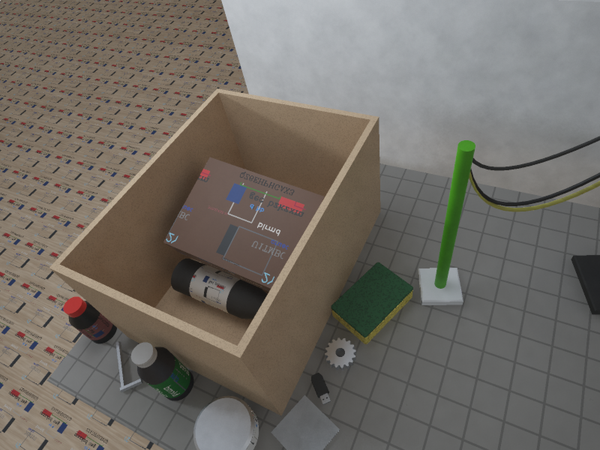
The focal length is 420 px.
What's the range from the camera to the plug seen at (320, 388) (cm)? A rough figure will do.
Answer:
61
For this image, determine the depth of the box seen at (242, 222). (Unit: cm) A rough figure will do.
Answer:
65
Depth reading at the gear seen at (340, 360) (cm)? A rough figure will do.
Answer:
63
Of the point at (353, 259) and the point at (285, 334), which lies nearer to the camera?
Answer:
point at (285, 334)
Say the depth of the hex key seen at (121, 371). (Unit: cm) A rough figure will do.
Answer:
67
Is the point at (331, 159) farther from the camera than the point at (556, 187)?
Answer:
No
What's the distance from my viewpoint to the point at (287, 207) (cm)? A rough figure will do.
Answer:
65
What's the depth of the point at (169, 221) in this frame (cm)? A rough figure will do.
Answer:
72
